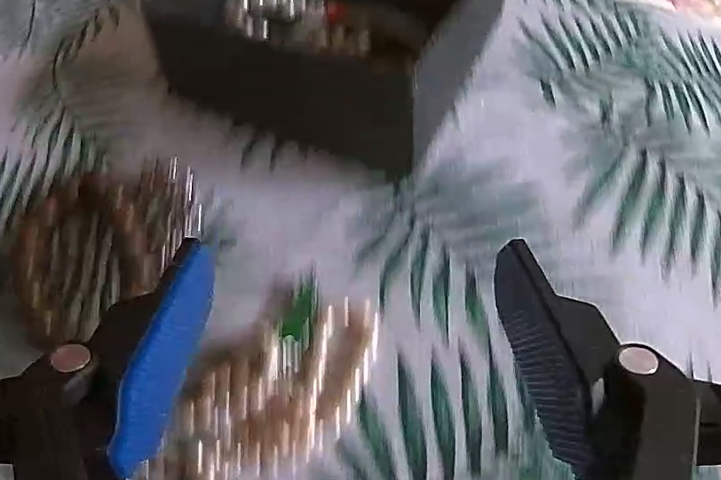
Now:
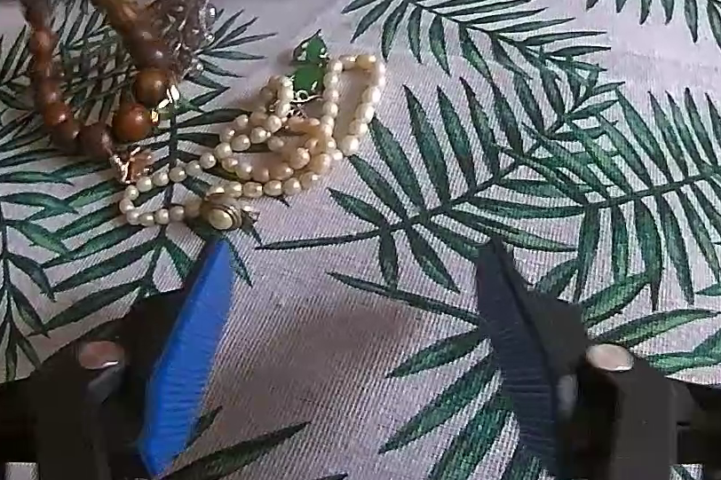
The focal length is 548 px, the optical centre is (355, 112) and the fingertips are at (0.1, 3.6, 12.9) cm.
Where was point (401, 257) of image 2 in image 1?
out of view
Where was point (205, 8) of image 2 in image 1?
[194, 209]
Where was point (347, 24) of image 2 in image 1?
[346, 255]
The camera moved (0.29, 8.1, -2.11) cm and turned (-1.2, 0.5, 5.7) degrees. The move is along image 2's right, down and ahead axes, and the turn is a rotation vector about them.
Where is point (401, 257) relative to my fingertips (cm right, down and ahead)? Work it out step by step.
Match in image 1: out of view, so can't triangulate
Depth ≈ 14.0 cm
Right of the camera = (x - centre x) * depth / focal length = (401 - 355) * 14.0 / 548 = 1.2 cm
Down from the camera = (y - centre y) * depth / focal length = (257 - 112) * 14.0 / 548 = 3.7 cm
From the fingertips = (right, down, depth) - fingertips = (1.2, 3.7, 14.0) - (0.1, 3.6, 12.9) = (1.1, 0.1, 1.1) cm
Is that point where the fingertips would close? maybe
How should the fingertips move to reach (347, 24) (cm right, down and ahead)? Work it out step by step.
Match in image 1: (346, 255)
Lens distortion: small
With the camera's turn undone = (346, 255) rotated by (1.2, -0.5, -5.7) degrees = (355, 243)
Parallax in y = 243 - 24 = 219 px
Pixels from centre = 243 - 112 = 131 px
Depth = (focal length * move down - pixels from centre * move ahead) / parallax = (548 * 8.1 - 131 * (-2.11)) / 219 = (4438.8 - (-276.41)) / 219 = 4715.21 / 219 = 21.5 cm
Right of the camera = (x - centre x) * depth / focal length = (347 - 355) * 21.5 / 548 = -0.3 cm
Down from the camera = (y - centre y) * depth / focal length = (24 - 112) * 21.5 / 548 = -3.5 cm
From the fingertips = (right, down, depth) - fingertips = (-0.3, -3.5, 21.5) - (0.1, 3.6, 12.9) = (-0.4, -7.1, 8.6) cm
Is that point where the fingertips would close? no
